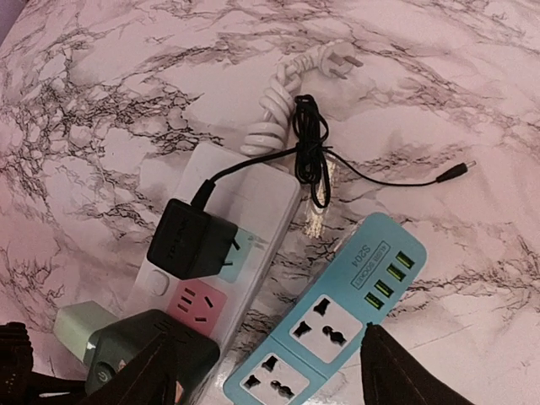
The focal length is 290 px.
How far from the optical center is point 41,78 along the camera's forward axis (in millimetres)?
292

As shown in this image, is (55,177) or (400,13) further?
(55,177)

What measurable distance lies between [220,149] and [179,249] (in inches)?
3.17

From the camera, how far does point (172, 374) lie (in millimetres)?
88

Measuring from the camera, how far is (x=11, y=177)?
27.1 cm

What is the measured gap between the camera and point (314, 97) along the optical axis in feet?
0.727

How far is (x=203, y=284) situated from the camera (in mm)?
176

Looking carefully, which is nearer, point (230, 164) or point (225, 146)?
point (230, 164)

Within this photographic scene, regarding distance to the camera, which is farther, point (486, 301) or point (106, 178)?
point (106, 178)

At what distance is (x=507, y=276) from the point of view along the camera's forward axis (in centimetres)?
17.1

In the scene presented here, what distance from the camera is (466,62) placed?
20.6 centimetres

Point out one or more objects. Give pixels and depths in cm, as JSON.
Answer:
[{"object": "dark green plug", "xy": [143, 325], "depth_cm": 14.4}]

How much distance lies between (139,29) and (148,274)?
26.7 centimetres

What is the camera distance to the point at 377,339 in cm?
8.7

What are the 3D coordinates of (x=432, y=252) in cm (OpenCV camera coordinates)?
(12.4, 3.8, 18.7)

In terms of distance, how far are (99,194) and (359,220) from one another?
8.76 inches

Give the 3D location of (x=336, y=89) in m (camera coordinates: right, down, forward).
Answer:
(0.059, -0.090, 0.220)

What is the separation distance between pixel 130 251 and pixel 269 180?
0.134 meters
